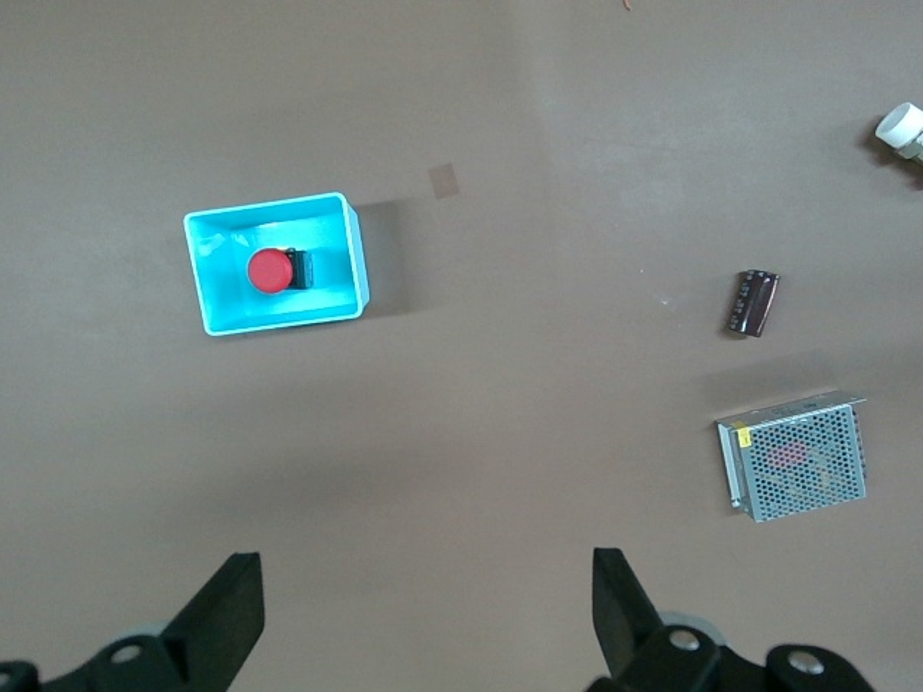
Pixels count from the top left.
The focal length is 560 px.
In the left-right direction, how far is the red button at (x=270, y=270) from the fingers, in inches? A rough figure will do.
left: 6 in

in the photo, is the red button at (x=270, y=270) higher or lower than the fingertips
higher

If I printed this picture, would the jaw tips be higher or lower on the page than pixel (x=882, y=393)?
lower

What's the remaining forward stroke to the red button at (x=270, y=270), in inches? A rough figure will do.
13 in

